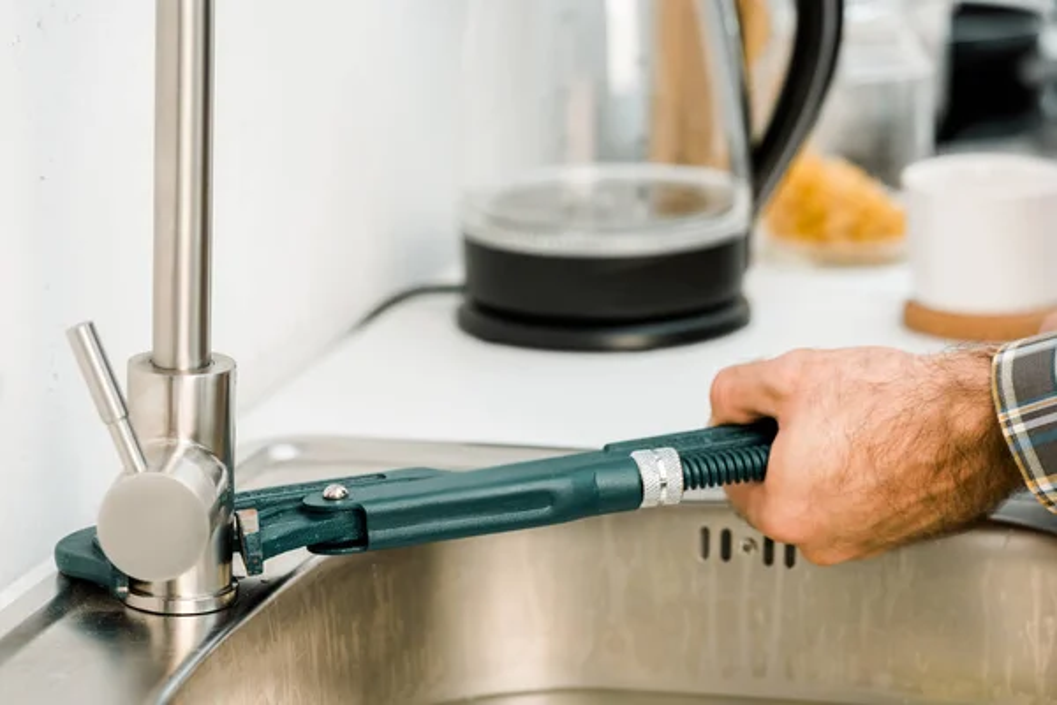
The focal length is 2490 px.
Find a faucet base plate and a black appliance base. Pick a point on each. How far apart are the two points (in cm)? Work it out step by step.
Faucet base plate: pixel (182, 603), depth ≈ 106.5 cm
Black appliance base: pixel (603, 332), depth ≈ 142.5 cm
Difference across the image ≈ 22.5 cm
Depth difference = 142.5 - 106.5 = 36.0 cm
Distance = sqrt(difference across the image^2 + depth difference^2) = sqrt(22.5^2 + 36.0^2) = 42.5 cm
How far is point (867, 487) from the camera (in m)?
1.125
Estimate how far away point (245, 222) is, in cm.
131.3
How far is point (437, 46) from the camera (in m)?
1.622
